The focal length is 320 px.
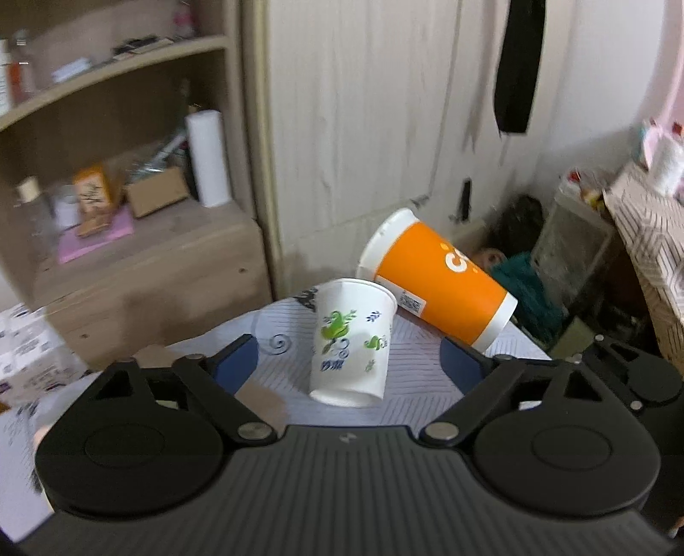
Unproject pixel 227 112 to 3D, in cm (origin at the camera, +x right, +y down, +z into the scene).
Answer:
(-18.9, -24.1, 44.6)

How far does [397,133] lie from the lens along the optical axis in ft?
1.847

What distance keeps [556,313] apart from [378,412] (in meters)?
0.849

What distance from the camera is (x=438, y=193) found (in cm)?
76.6

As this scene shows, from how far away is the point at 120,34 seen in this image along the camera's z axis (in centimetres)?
39.5

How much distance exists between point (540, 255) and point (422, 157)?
574 millimetres

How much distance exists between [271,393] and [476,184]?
0.864 meters

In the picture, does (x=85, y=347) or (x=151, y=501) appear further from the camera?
(x=85, y=347)

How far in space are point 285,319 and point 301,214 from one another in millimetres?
300

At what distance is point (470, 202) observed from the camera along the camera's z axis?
873 mm

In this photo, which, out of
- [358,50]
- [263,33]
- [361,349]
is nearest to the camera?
[361,349]

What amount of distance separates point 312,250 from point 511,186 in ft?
2.798

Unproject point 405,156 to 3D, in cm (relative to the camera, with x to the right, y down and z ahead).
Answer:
(12.2, -21.7, 61.4)

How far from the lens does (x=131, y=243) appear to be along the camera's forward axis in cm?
48.0

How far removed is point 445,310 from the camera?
0.257 meters

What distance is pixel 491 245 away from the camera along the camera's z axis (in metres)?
1.162

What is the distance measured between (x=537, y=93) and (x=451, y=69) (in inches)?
21.12

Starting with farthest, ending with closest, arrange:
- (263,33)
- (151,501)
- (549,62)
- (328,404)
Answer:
1. (549,62)
2. (263,33)
3. (328,404)
4. (151,501)

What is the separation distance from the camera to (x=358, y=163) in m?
0.557

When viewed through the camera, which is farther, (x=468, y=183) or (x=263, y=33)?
(x=468, y=183)

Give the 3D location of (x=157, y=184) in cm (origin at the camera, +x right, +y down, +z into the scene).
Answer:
(-35.8, -15.1, 51.8)

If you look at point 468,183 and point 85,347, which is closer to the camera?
point 85,347

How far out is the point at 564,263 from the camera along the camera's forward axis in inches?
33.14
